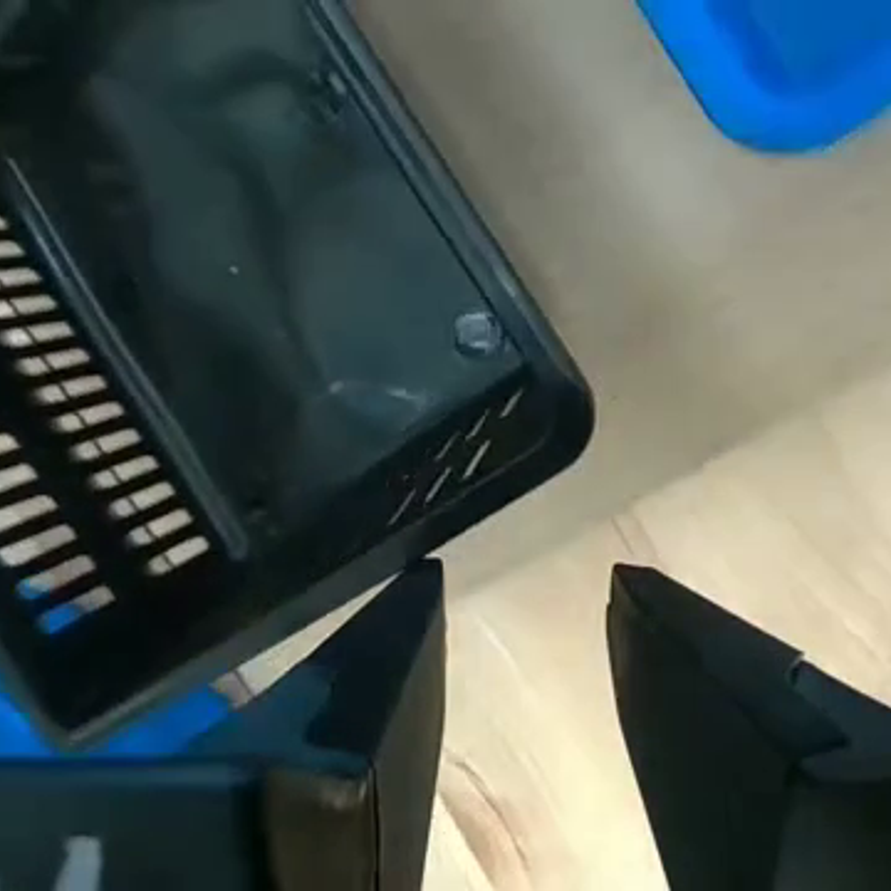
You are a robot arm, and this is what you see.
### Keeping the gripper fixed, which way in the image must the black basket at pixel (x=186, y=360) be moved to line up with it: left or right?
right

### Would 10 cm of travel straight ahead put the fingertips short of the black basket at pixel (x=186, y=360)?
no

### In which vertical direction, as seen in the image, should the gripper move to get closer to the black basket at pixel (x=186, y=360)?
up

